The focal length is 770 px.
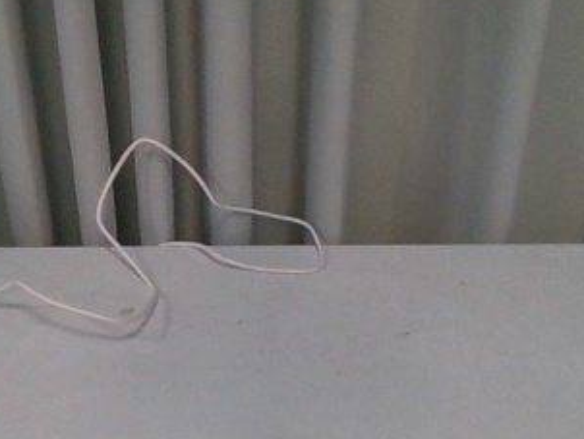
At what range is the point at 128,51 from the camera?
53.6 centimetres

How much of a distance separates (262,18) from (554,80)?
0.721 feet

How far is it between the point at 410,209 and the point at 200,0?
0.236 m

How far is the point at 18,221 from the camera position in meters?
0.598

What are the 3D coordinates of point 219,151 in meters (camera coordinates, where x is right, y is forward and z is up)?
(-0.053, 0.567, 0.049)

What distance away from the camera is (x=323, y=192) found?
59.5cm

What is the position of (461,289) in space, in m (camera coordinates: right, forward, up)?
(0.114, 0.533, -0.048)

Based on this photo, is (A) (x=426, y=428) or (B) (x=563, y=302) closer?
(A) (x=426, y=428)

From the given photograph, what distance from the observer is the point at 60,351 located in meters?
0.448

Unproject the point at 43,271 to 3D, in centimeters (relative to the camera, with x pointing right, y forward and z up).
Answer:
(-17.6, 53.2, -3.6)

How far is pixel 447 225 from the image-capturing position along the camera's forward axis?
646 millimetres

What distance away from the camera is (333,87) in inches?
22.07

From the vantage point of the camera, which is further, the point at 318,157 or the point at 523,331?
the point at 318,157

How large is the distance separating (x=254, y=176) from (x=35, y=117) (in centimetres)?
17.0

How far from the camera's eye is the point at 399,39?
22.64 inches

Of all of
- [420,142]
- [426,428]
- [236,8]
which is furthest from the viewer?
[420,142]

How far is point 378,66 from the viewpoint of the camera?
0.578 metres

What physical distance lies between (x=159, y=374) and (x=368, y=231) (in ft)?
0.841

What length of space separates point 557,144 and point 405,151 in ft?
0.381

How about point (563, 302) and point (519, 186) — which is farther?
point (519, 186)

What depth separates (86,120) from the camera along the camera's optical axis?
1.807ft

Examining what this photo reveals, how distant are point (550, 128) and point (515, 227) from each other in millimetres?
81

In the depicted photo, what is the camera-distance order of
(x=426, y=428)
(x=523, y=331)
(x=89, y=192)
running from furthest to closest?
(x=89, y=192) → (x=523, y=331) → (x=426, y=428)
